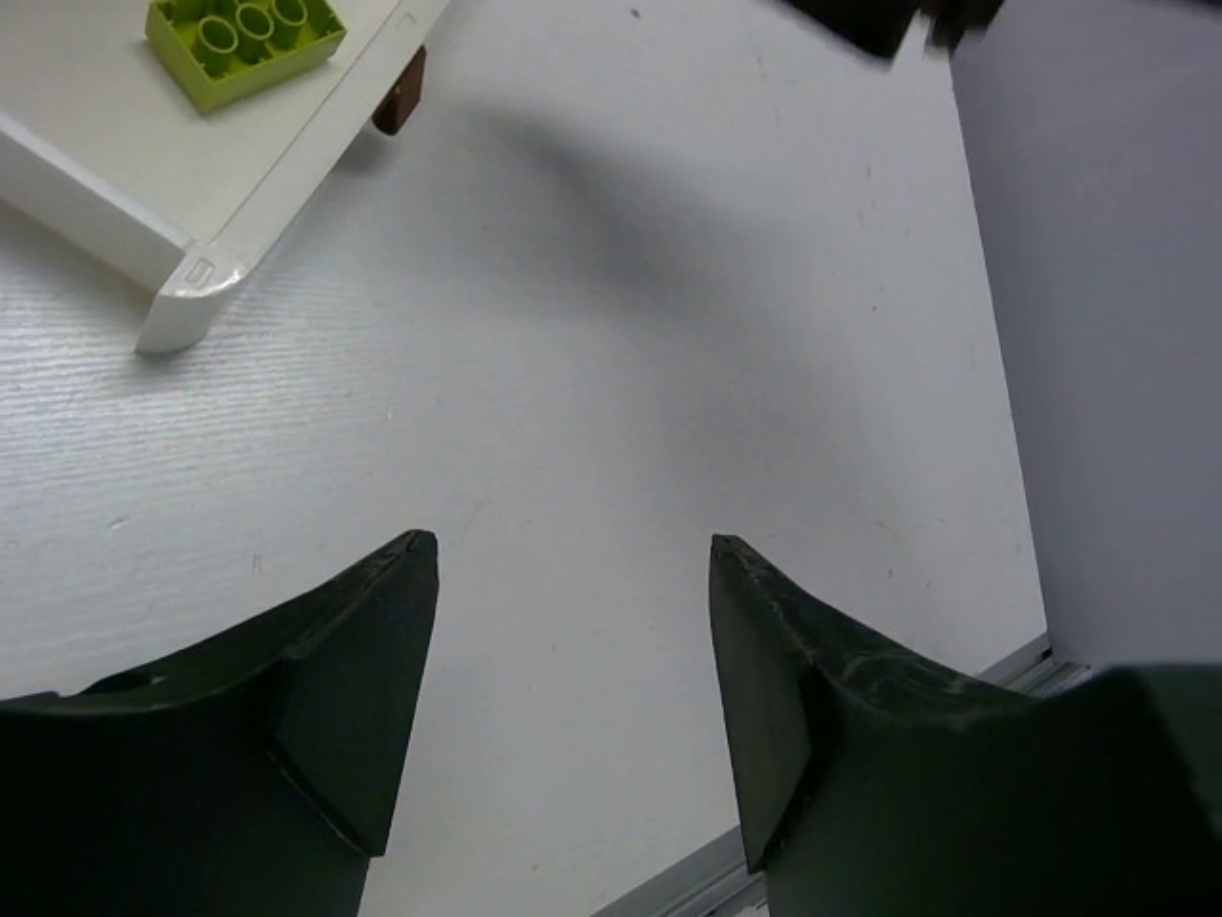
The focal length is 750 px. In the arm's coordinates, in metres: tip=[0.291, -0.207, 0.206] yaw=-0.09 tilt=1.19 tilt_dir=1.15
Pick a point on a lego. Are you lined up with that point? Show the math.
Lego: pixel (226, 48)
Where the gripper would land if lowered straight down: (288, 576)
Error right in the picture ≈ -0.046 m
Error up in the picture ≈ 0.198 m
Picture right, in the arm's axes = (cos(yaw), sin(yaw)) = (cos(-0.09), sin(-0.09)) = (0.996, -0.090)
Picture up, in the arm's axes = (-sin(yaw), cos(yaw)) = (0.090, 0.996)
Move = error right * picture right + error up * picture up = -0.046 * (0.996, -0.090) + 0.198 * (0.090, 0.996) = (-0.028, 0.201) m
New position = tip + move = (0.291, -0.207) + (-0.028, 0.201) = (0.263, -0.006) m
Distance to move = sqrt((-0.028)^2 + 0.201^2) = 0.203 m
Lined up (within 0.02 m)? 0.203 >= 0.02, so no
